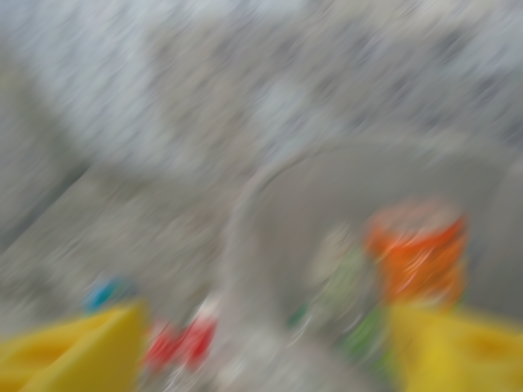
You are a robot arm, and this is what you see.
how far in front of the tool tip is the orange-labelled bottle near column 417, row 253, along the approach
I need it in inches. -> Approx. 3.8 inches.
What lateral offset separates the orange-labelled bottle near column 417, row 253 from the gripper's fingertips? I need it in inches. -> Should be 3.8 inches right.
